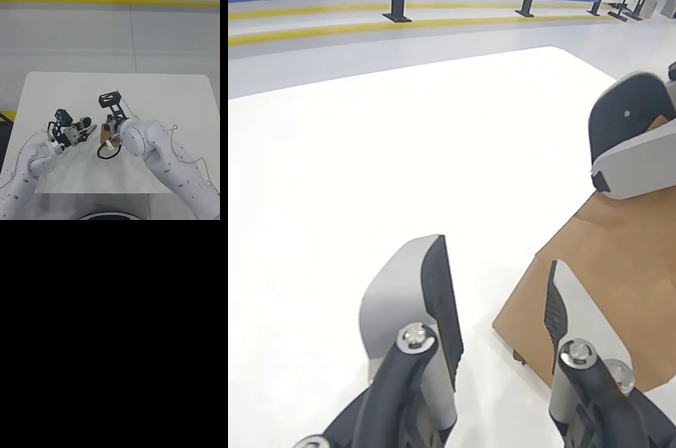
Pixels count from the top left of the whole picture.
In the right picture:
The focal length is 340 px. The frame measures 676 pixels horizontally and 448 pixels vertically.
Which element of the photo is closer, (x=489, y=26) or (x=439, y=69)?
(x=439, y=69)

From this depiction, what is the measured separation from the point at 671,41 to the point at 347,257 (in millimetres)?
5287

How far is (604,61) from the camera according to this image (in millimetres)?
2943

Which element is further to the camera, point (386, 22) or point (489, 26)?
point (489, 26)

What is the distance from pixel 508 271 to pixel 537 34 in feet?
10.691

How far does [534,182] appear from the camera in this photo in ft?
1.159

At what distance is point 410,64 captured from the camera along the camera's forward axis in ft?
6.799

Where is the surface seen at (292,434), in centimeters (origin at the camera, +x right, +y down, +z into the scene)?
(-8.0, 10.3, 16.5)

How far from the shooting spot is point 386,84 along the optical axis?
441 mm

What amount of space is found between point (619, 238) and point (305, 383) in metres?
0.180

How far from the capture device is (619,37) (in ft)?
11.853

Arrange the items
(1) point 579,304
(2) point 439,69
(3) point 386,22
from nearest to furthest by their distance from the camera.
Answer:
(1) point 579,304, (2) point 439,69, (3) point 386,22

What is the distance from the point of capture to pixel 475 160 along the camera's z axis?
362 mm

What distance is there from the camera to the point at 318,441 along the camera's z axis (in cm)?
6.8

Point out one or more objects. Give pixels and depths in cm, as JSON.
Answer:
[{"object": "brown carton", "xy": [664, 276], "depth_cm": 14.5}]

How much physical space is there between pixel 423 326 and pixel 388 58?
2.220 meters

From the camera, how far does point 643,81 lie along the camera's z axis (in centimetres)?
14.1

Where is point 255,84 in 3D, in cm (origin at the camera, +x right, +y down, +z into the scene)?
(-83.5, -59.1, 162.9)
